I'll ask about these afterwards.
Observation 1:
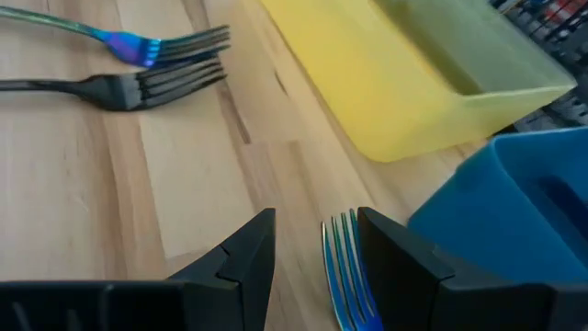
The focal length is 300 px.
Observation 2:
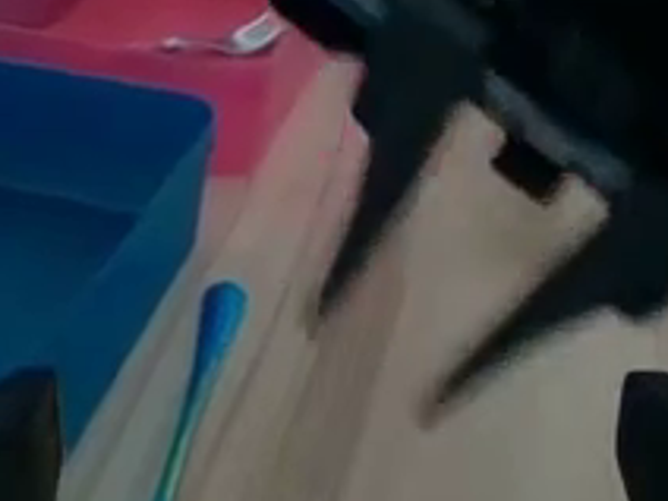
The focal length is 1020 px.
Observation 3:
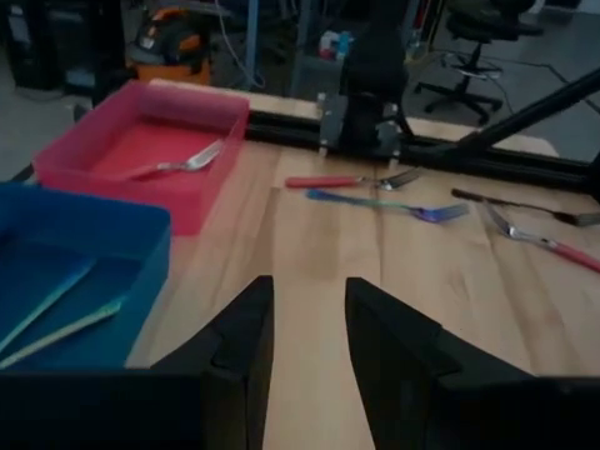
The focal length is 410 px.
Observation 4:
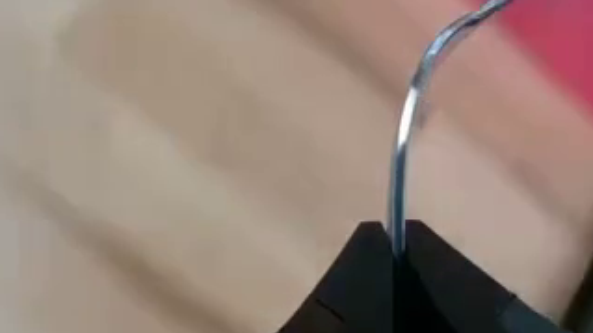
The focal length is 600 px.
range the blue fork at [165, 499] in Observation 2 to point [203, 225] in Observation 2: 0.169 metres
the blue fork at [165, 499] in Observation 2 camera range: 0.356 metres
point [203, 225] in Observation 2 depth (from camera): 0.492 metres
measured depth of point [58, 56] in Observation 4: 0.254 metres
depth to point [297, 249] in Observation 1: 0.137 metres
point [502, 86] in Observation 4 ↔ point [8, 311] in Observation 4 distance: 0.246 metres
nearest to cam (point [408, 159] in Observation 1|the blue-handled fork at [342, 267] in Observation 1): the blue-handled fork at [342, 267] in Observation 1
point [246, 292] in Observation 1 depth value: 0.061 metres
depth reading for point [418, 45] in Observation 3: 3.478 metres
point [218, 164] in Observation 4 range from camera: 0.264 metres
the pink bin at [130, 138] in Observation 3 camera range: 0.584 metres
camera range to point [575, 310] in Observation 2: 0.245 metres
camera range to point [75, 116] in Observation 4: 0.253 metres
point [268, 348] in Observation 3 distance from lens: 0.080 metres
